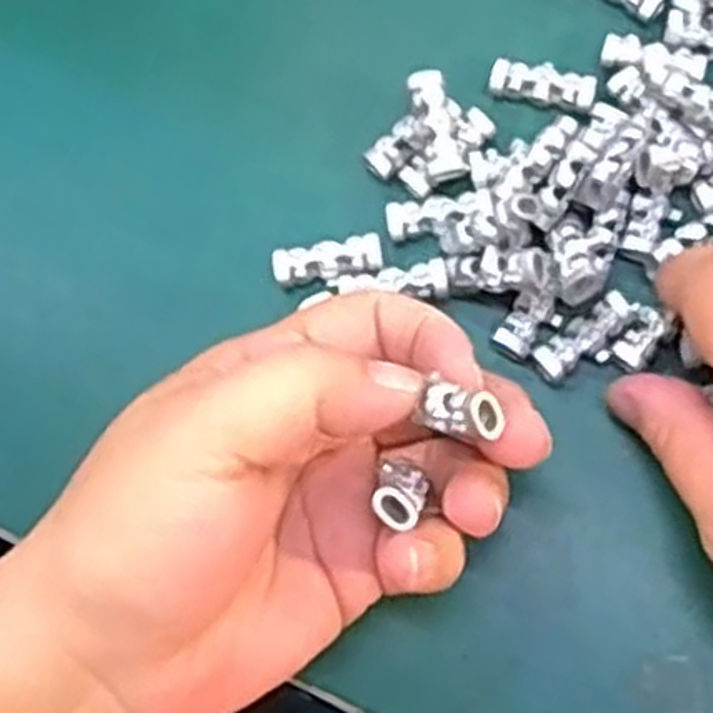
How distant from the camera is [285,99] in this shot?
33.1cm

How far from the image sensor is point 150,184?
32.8 centimetres

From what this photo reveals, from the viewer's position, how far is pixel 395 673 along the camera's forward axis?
289 mm

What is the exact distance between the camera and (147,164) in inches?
12.98

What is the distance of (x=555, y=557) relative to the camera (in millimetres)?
293

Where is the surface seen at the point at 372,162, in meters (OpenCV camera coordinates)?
(0.005, -0.054, 0.317)

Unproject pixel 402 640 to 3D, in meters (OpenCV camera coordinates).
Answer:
(0.012, 0.074, 0.292)

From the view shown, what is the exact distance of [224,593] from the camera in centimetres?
24.6

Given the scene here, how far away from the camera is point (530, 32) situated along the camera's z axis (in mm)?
326

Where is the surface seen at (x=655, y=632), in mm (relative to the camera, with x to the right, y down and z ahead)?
(77, 71, 282)

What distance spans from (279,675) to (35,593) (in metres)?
0.059

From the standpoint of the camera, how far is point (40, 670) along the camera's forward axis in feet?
0.793

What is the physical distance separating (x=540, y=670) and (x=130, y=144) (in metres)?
0.187

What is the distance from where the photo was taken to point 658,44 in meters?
0.314
